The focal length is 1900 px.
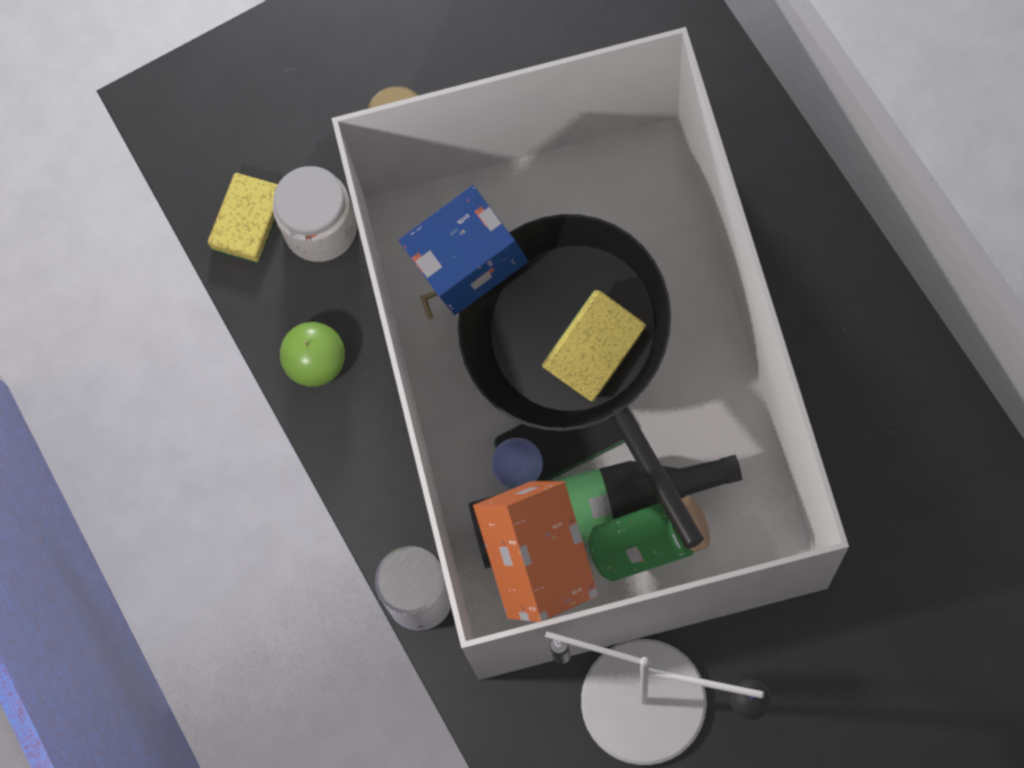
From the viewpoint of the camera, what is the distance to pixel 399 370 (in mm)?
2000

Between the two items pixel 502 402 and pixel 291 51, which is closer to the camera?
pixel 502 402

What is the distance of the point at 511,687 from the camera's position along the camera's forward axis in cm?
210.1

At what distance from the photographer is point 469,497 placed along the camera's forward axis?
2.164 m

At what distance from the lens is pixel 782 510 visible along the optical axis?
2137 mm

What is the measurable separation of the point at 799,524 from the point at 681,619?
18.3cm

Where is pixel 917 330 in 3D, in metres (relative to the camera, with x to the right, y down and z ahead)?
(0.468, -0.062, 2.193)

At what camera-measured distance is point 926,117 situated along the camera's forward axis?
118.48 inches

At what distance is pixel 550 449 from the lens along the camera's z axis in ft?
7.108

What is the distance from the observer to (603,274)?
6.921ft

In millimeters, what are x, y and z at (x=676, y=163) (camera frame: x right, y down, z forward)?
(196, -263, 2269)

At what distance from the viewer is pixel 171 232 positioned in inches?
119.35

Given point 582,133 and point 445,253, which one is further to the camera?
point 582,133

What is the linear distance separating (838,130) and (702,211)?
0.184m

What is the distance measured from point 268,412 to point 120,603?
36.4cm

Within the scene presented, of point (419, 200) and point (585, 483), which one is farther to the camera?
point (419, 200)

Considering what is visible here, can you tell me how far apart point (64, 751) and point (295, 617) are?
2.811ft
